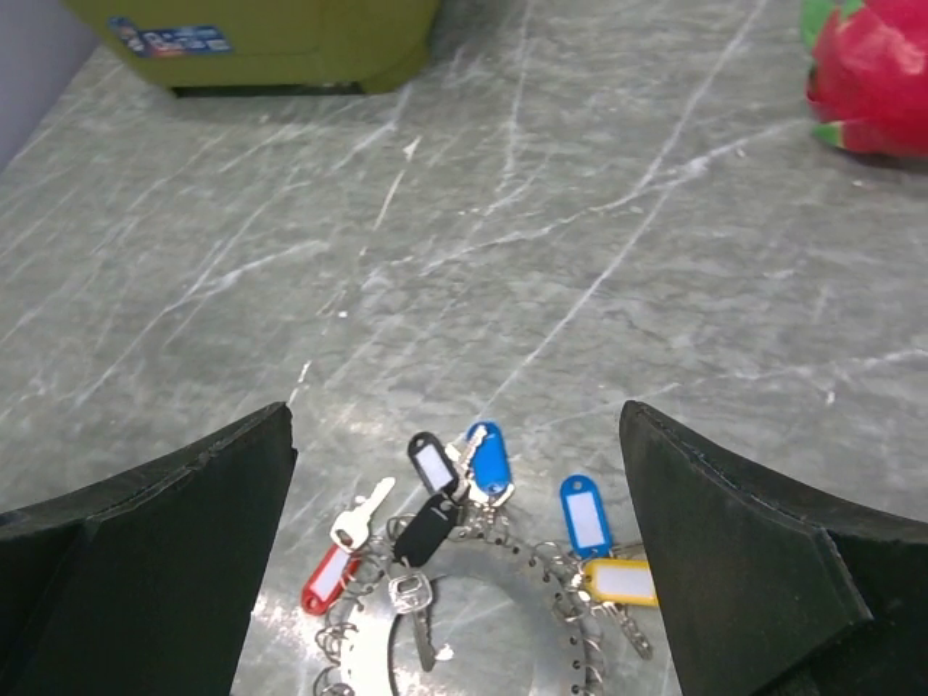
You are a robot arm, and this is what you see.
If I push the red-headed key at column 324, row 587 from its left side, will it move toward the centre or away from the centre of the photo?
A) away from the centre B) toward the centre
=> B) toward the centre
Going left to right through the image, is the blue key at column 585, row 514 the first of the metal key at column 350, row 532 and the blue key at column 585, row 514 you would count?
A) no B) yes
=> A) no
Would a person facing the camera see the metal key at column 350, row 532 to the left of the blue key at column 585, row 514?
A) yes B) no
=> B) no
